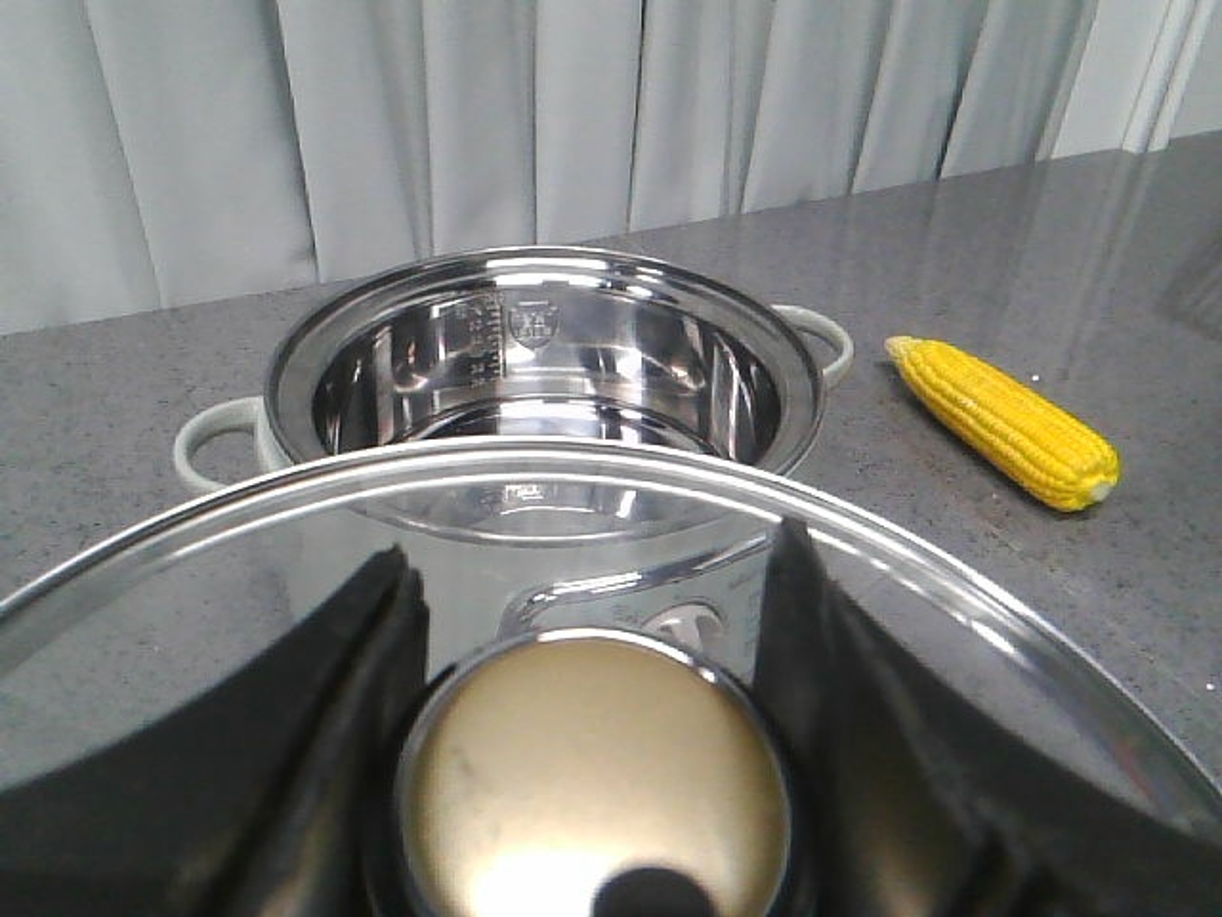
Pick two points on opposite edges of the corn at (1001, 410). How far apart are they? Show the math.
Actual size ≈ 4.7 cm
Edges: (976, 447), (1020, 385)
Apparent size = √((1020 − 976)² + (447 − 385)²) = 76 px
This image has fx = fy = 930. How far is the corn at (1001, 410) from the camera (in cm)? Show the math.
Distance from the camera = focal length × actual size / apparent size = 930 × 4.7 / 76 = 57.5 cm
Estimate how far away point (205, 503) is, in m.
0.177
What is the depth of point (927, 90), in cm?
94.7
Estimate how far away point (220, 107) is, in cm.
65.2
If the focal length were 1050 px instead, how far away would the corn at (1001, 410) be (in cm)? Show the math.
Distance from the camera = focal length × actual size / apparent size = 1050 × 4.7 / 76 = 64.9 cm
